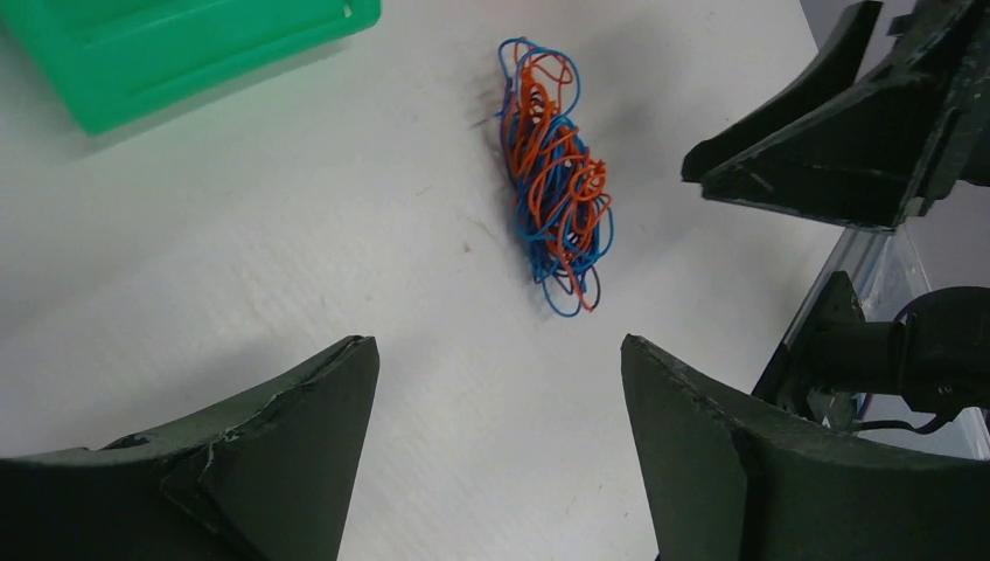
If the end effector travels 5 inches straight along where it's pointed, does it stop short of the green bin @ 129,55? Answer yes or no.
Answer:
no
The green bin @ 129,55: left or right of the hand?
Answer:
left
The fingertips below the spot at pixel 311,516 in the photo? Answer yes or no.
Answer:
no
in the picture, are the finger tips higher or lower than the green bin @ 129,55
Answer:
lower
